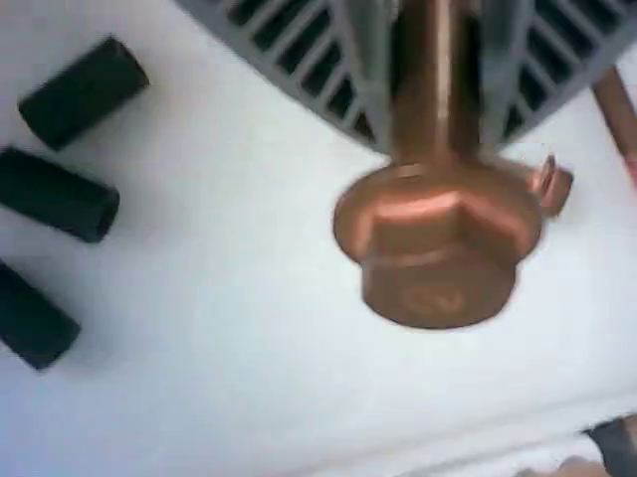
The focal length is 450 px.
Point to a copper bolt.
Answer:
(438,239)

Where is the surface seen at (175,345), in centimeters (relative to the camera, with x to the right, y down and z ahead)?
(-8.5, 7.3, 29.2)

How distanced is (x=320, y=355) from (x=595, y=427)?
7.30 inches

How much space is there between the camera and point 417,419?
0.294 meters

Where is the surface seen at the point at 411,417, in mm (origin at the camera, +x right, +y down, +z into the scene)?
(67, 120, 294)

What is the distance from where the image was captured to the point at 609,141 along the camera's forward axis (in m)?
0.294

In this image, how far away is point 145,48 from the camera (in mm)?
290

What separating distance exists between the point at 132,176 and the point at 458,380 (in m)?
0.248

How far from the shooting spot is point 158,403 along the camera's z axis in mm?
293

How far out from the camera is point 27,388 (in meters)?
0.291

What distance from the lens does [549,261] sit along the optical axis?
11.57 inches

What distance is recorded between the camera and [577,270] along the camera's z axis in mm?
294

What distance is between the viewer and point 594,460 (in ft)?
0.966

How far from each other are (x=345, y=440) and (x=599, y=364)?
172 mm

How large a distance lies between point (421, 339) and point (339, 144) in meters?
0.137
